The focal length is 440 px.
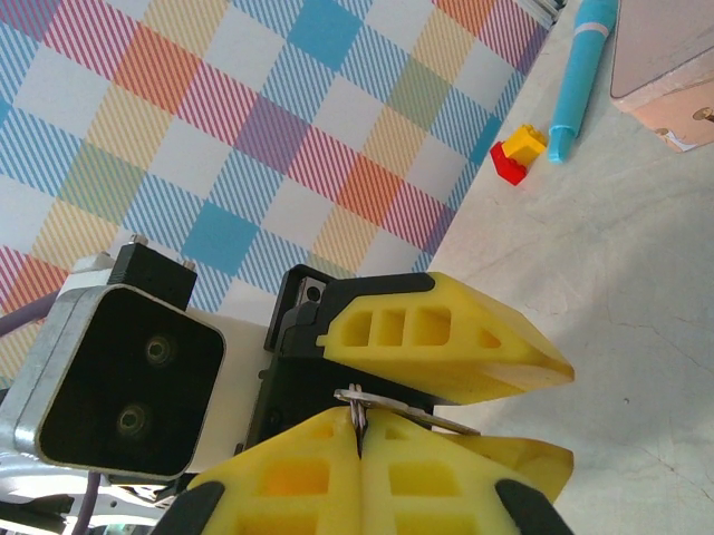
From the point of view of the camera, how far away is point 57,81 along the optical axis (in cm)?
56.8

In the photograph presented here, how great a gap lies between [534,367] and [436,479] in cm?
3.6

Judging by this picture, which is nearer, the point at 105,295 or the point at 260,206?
the point at 105,295

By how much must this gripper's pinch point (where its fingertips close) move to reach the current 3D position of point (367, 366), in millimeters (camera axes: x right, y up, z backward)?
(3, 8, -30)

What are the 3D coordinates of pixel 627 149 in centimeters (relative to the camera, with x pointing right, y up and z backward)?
(27.3, 11.8, -43.0)

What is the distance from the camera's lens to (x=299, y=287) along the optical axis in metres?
0.170

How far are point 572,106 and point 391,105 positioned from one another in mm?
286

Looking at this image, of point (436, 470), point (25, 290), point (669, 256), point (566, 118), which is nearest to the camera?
point (436, 470)

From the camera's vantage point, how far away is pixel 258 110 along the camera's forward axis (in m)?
0.642

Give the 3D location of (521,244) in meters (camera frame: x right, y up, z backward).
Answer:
(0.198, 0.029, -0.510)

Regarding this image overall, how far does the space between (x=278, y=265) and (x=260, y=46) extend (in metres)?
0.323

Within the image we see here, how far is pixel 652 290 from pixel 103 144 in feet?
2.159

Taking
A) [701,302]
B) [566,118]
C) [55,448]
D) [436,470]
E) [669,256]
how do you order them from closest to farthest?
[436,470] < [55,448] < [701,302] < [669,256] < [566,118]

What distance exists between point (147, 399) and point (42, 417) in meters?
0.024

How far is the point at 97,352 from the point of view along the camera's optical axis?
0.102 metres

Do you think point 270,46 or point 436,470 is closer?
point 436,470

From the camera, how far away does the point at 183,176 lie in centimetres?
62.9

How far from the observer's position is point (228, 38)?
2.015 ft

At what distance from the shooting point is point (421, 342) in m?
0.112

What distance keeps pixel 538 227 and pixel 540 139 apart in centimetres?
12.5

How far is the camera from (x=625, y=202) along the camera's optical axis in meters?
0.406

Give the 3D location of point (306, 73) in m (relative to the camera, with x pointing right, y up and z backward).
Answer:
(-0.068, 0.293, -0.651)

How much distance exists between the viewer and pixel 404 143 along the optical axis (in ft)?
2.339

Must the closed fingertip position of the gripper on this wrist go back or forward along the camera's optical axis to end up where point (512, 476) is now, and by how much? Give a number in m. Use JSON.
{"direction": "back", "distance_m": 0.028}

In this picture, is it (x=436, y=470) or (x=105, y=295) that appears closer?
(x=436, y=470)

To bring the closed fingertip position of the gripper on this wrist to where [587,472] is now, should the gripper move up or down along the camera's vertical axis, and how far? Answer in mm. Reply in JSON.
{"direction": "down", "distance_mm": 119}

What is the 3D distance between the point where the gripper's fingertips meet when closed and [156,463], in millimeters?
57
